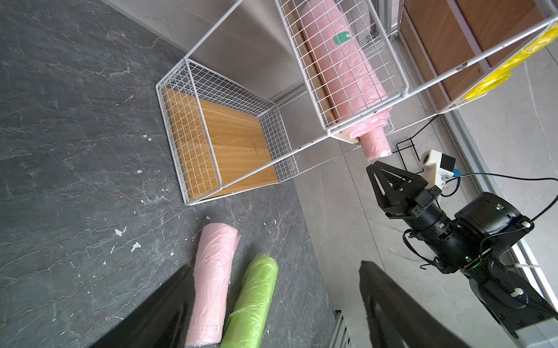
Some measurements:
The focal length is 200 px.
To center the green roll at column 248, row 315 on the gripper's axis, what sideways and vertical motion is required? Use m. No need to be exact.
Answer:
Left 0.04 m and down 0.22 m
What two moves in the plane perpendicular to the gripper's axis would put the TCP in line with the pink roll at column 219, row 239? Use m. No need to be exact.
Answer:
Left 0.08 m and down 0.13 m
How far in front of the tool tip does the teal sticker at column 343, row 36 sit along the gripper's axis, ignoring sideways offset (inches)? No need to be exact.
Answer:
7 in
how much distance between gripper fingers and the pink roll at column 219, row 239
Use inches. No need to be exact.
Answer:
8 in
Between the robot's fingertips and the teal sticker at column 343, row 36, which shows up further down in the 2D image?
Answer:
The robot's fingertips
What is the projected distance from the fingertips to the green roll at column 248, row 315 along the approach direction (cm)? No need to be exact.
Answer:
10 cm
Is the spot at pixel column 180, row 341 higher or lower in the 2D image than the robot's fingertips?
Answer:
Lower
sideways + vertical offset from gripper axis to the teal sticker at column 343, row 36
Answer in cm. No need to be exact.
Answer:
Right 7 cm and up 11 cm
